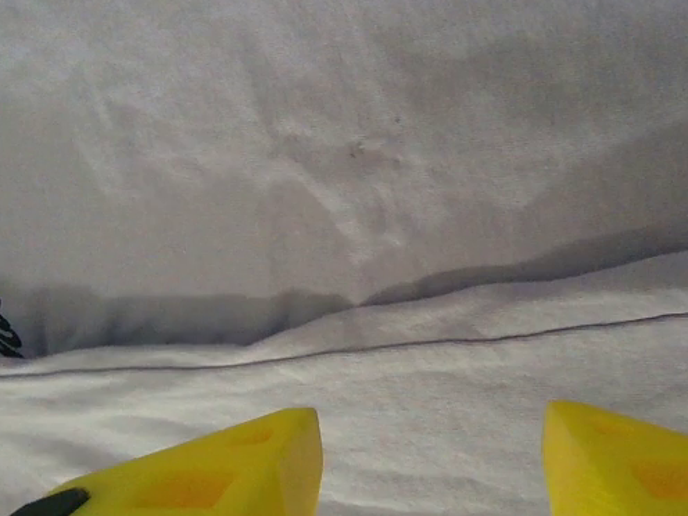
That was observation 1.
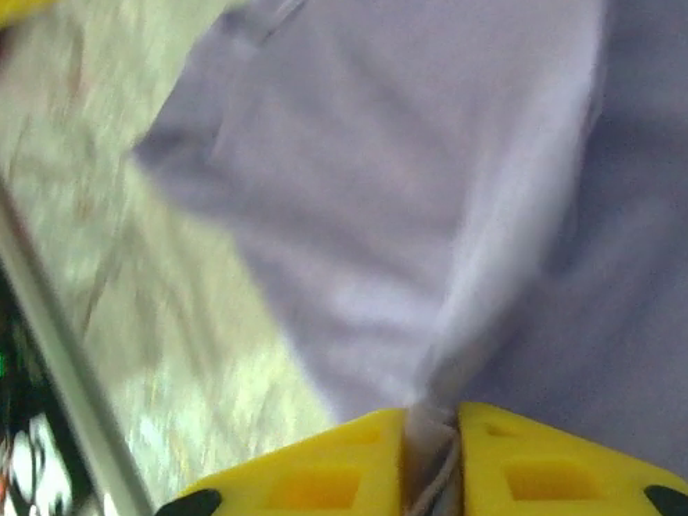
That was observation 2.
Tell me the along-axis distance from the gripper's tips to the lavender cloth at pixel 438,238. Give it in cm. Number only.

9.4

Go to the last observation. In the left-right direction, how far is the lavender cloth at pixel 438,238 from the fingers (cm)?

0.4 right

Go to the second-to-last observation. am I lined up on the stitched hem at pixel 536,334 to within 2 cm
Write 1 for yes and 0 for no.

0

